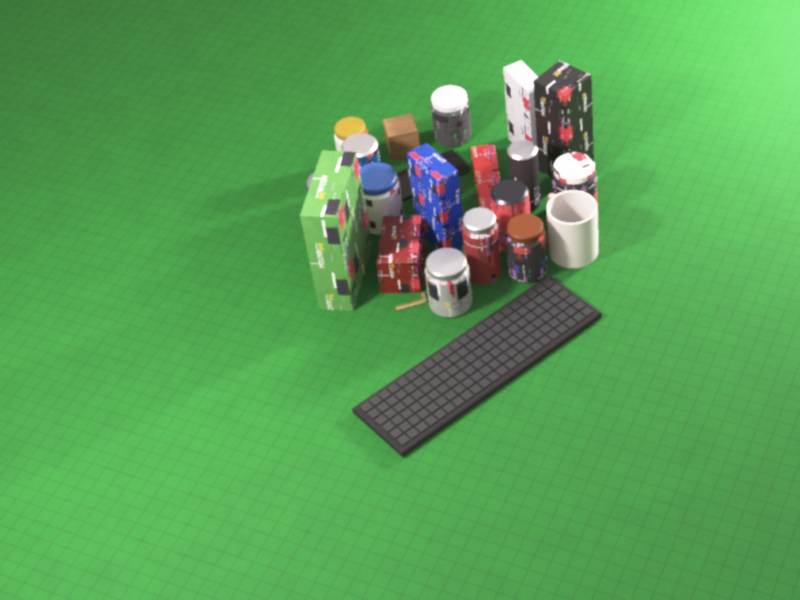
What distance separates the jar at (x=451, y=116) from the camera (m)?
Answer: 3.01
the depth at the box at (x=336, y=230) (m)?
Answer: 2.66
Is pixel (x=439, y=356) located more distant from the camera compared to pixel (x=313, y=143)?
Answer: no
What's the z-distance of pixel (x=551, y=38) from the camera (m)?
Answer: 3.28
How far off is the jar at (x=451, y=116) from the box at (x=336, y=230) (m)?
Answer: 0.47
camera to pixel (x=62, y=399) distance pls
(in m)
Answer: 2.72
I'd like to know the distance between pixel (x=313, y=143) and pixel (x=439, y=356). (in m)
Answer: 0.64
